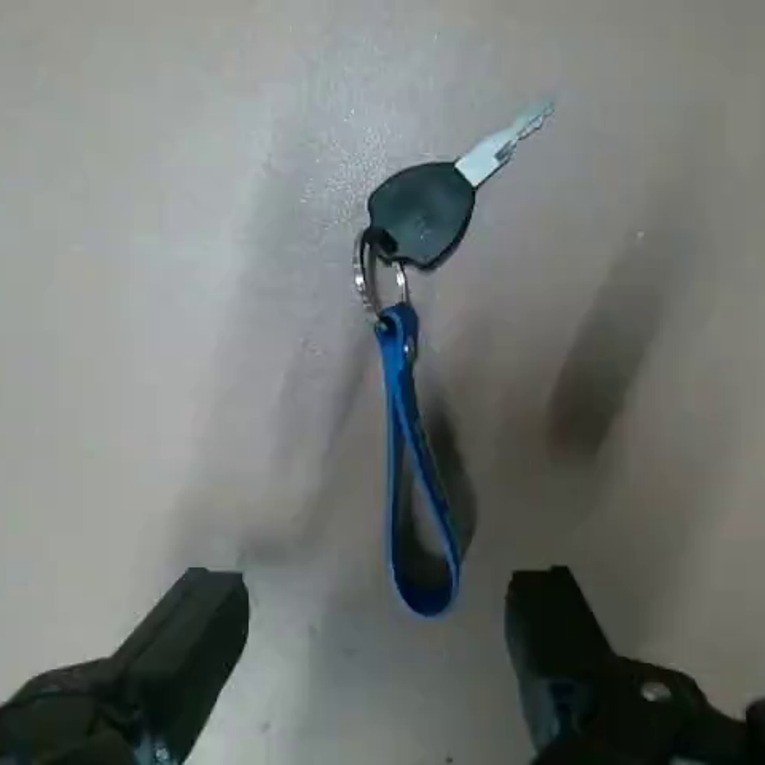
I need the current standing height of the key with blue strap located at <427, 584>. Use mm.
17mm
